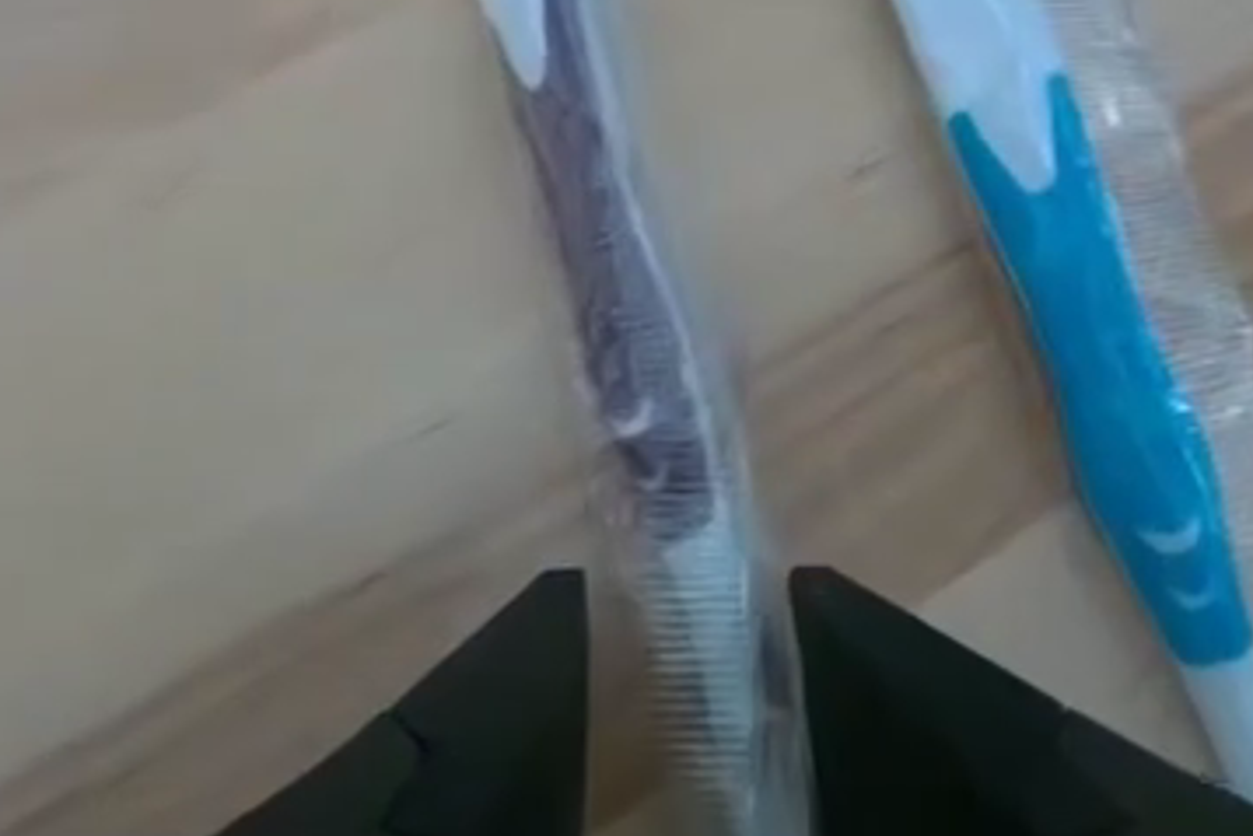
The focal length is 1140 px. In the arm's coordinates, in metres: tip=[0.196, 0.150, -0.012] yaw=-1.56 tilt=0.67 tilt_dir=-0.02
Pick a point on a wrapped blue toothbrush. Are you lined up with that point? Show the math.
Wrapped blue toothbrush: pixel (1083, 372)
Where the gripper would land if lowered vertically: (696, 614)
Error right in the picture ≈ 0.039 m
Error up in the picture ≈ 0.024 m
Picture right, in the arm's axes = (cos(yaw), sin(yaw)) = (cos(-1.56), sin(-1.56)) = (0.011, -1.000)
Picture up, in the arm's axes = (-sin(yaw), cos(yaw)) = (1.000, 0.011)
Move = error right × picture right + error up × picture up = 0.039 × (0.011, -1.000) + 0.024 × (1.000, 0.011) = (0.024, -0.039) m
Target = tip + move = (0.196, 0.150) + (0.024, -0.039) = (0.220, 0.111) m
Distance to move = √(0.024² + (-0.039)²) = 0.046 m
Lined up (within 0.02 m)? 0.046 ≥ 0.02, so no
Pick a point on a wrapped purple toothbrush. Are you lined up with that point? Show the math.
Wrapped purple toothbrush: pixel (621, 407)
Where the gripper would land if lowered vertically: (696, 614)
Error right in the picture ≈ -0.008 m
Error up in the picture ≈ 0.021 m
Picture right, in the arm's axes = (cos(yaw), sin(yaw)) = (cos(-1.56), sin(-1.56)) = (0.011, -1.000)
Picture up, in the arm's axes = (-sin(yaw), cos(yaw)) = (1.000, 0.011)
Move = error right × picture right + error up × picture up = -0.008 × (0.011, -1.000) + 0.021 × (1.000, 0.011) = (0.021, 0.008) m
Target = tip + move = (0.196, 0.150) + (0.021, 0.008) = (0.217, 0.158) m
Distance to move = √(0.021² + 0.008²) = 0.022 m
Lined up (within 0.02 m)? 0.022 ≥ 0.02, so no
